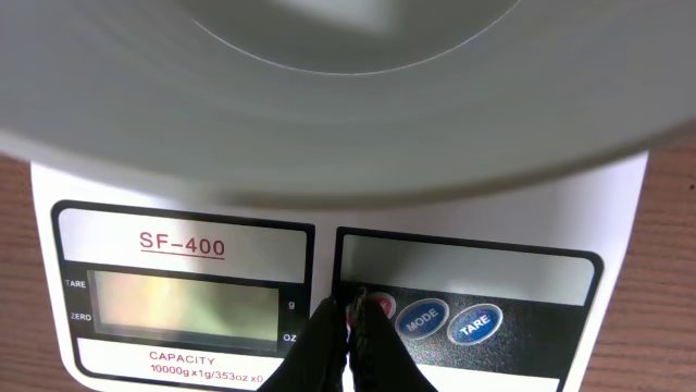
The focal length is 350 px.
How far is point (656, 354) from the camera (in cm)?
11.2
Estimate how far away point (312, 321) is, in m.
0.078
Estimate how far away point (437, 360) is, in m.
0.098
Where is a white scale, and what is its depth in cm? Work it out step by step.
Position in the image: (189, 283)
Endpoints: (48, 281), (618, 273)
Size in the image = sqrt((618 - 48)**2 + (281 - 273)**2) = 570 px
Physical size ~ 15.2 cm
Distance from the camera = focal length * physical size / size in the image = 350 * 15.2 / 570 = 9.3 cm
